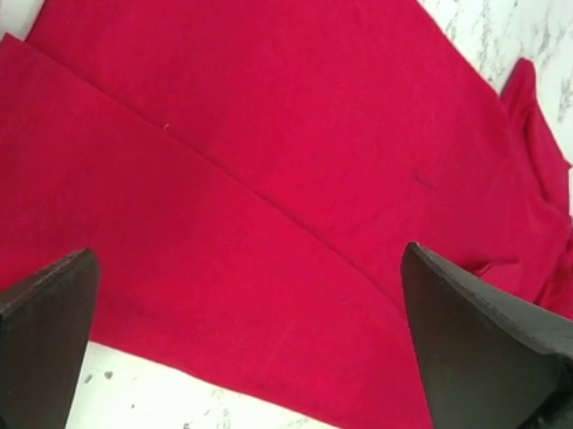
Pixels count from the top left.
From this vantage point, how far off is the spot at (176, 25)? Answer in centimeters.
29.5
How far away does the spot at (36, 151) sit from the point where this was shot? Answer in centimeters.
25.4
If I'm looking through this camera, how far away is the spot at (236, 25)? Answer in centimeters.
32.0
